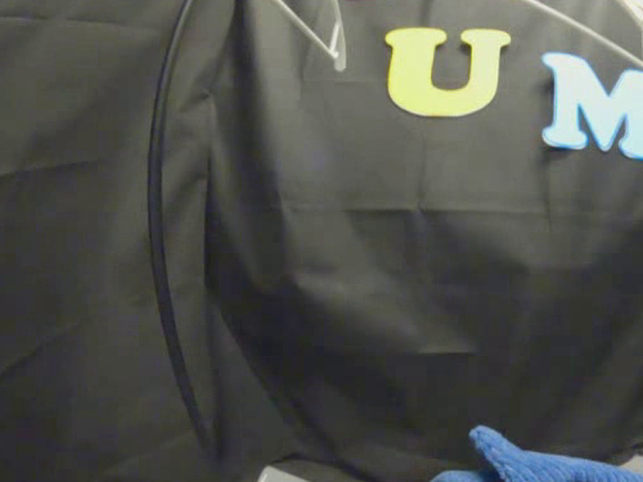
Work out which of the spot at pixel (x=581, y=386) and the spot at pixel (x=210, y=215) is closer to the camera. spot at pixel (x=581, y=386)
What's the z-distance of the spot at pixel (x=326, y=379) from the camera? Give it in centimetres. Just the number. 106.1
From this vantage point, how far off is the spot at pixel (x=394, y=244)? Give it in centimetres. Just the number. 96.6
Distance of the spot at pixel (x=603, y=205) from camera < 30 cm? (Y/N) N
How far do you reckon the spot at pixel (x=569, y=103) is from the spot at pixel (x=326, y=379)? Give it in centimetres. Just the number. 103.6
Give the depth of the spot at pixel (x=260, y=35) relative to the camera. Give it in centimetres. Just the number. 108.5
